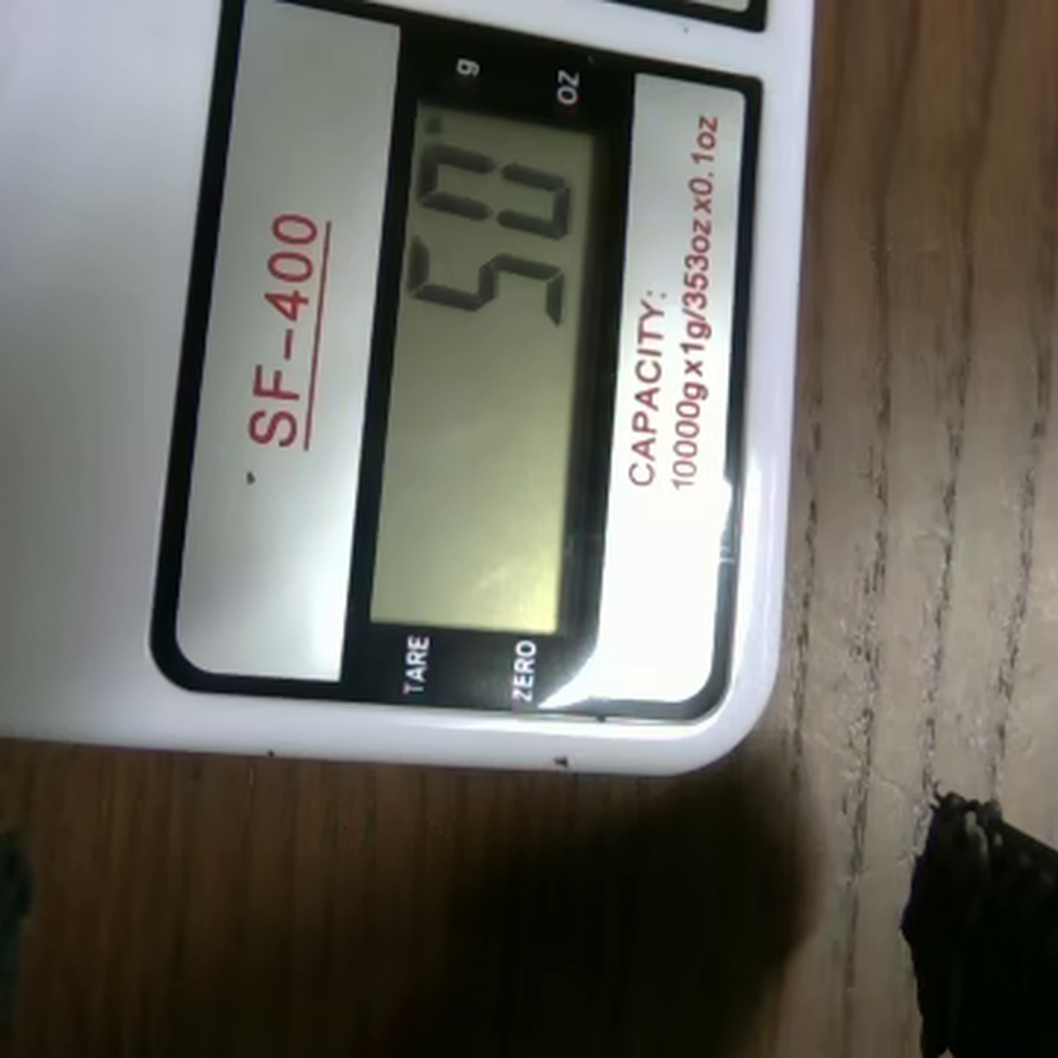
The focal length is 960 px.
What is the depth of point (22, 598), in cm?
8.6
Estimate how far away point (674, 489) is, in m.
0.098
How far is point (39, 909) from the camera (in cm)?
10.5
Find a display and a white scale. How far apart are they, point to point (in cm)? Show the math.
Display: at (501, 204), depth ≈ 9.7 cm
White scale: at (166, 354), depth ≈ 9.0 cm
Difference in the image plane ≈ 3.6 cm
Depth difference = 9.7 − 9.0 = 0.7 cm
Straight-line distance = √(difference in the image plane² + depth difference²) = √(3.6² + 0.7²) = 3.7 cm
